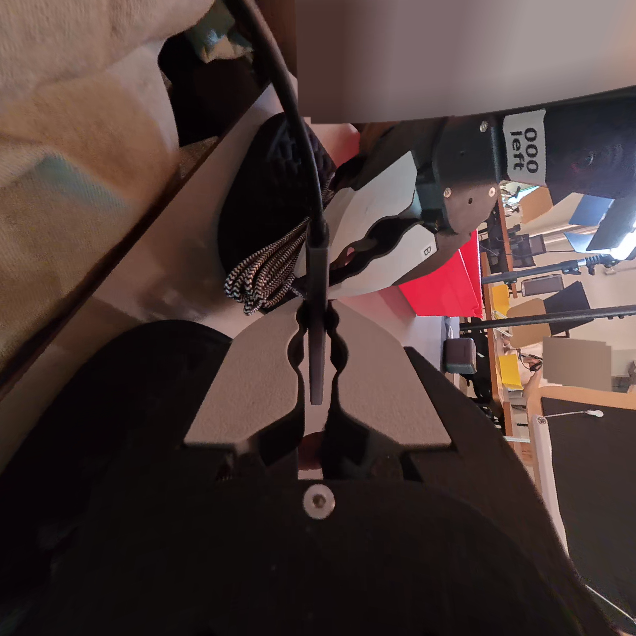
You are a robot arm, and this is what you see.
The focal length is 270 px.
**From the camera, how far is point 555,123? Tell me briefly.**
Point 555,123 sits about 128 millimetres away.

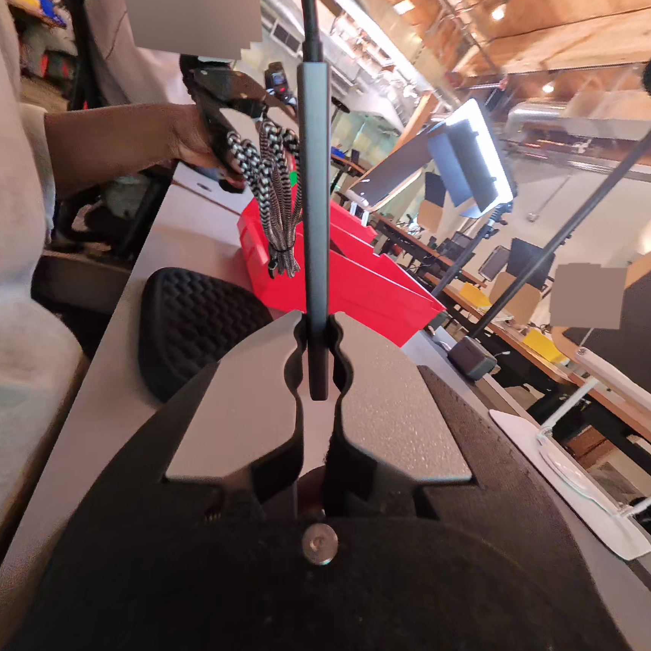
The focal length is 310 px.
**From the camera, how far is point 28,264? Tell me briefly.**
Point 28,264 sits about 196 millimetres away.

